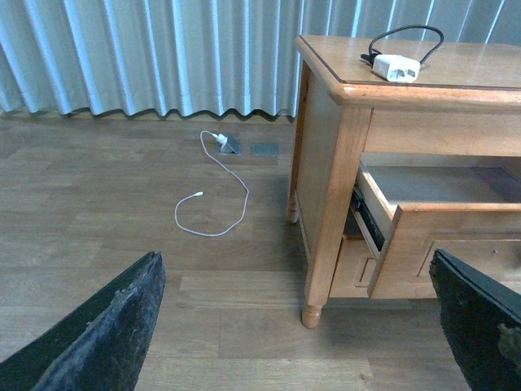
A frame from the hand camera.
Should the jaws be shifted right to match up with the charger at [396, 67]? yes
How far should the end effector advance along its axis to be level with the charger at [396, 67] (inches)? 12.8 inches or so.
